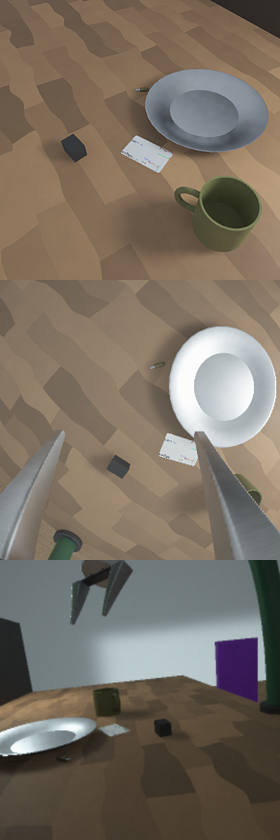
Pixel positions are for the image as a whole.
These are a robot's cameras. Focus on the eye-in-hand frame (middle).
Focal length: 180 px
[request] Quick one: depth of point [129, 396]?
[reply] 0.366 m
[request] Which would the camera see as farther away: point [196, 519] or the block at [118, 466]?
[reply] point [196, 519]
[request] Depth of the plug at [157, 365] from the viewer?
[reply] 0.343 m
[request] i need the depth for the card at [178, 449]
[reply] 0.384 m
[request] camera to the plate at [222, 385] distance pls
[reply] 0.352 m
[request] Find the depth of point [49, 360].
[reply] 0.356 m
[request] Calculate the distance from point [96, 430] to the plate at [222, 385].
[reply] 0.282 m
